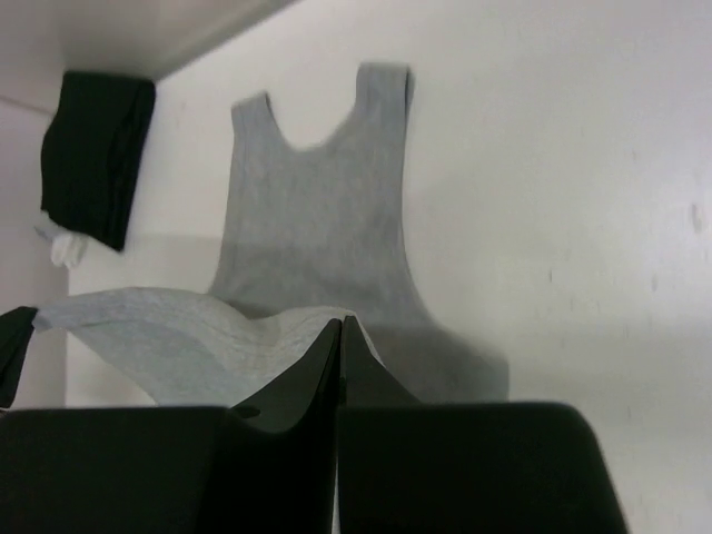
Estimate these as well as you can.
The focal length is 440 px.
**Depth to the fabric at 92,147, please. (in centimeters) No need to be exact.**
54 cm

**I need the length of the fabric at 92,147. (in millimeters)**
207 mm

